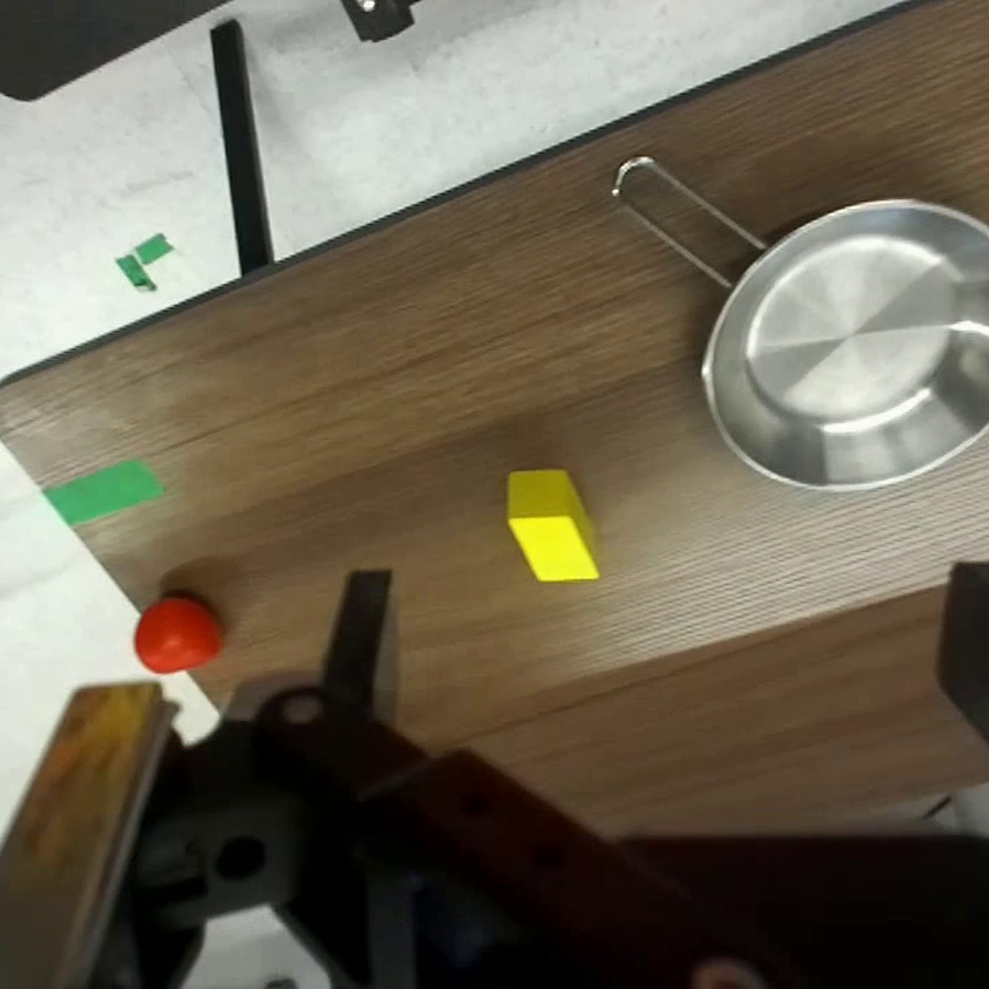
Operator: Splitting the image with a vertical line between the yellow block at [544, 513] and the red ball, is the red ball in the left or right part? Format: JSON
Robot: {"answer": "left"}
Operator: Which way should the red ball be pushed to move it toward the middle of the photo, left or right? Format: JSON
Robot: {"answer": "right"}
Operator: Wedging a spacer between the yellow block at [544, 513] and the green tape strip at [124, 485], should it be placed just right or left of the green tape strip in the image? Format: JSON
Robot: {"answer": "right"}
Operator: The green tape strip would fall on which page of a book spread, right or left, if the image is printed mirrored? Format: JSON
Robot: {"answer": "right"}
